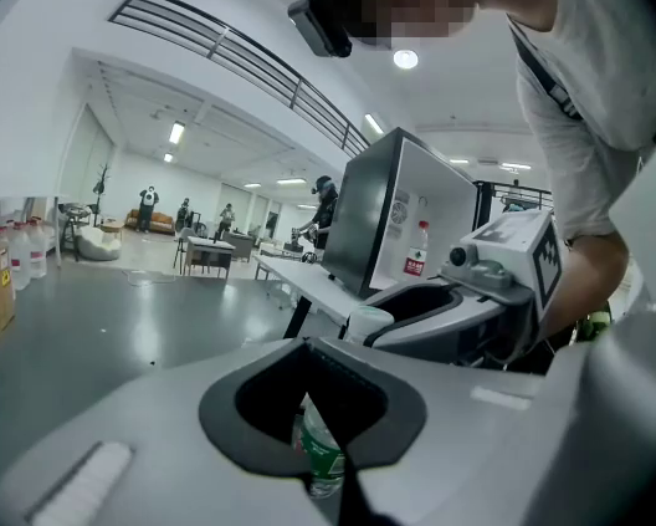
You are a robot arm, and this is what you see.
Which is further off, the white table at column 311, row 287 or the spot at pixel column 337, row 153?
The spot at pixel column 337, row 153
How much distance separates the camera from the dark cabinet? Measure in centimetres. Roughly is fine.
53 cm
